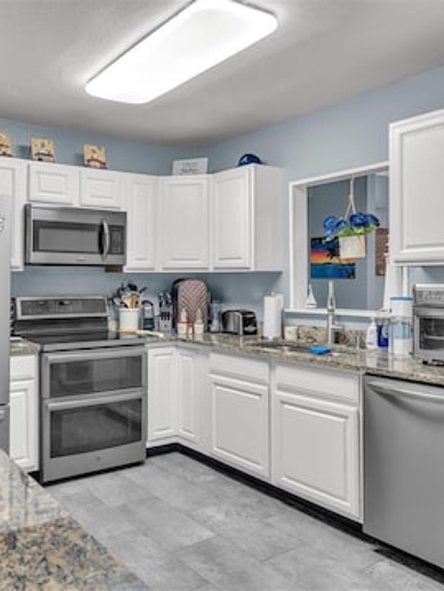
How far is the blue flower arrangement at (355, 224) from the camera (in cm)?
336.4
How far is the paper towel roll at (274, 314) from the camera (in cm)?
382.8
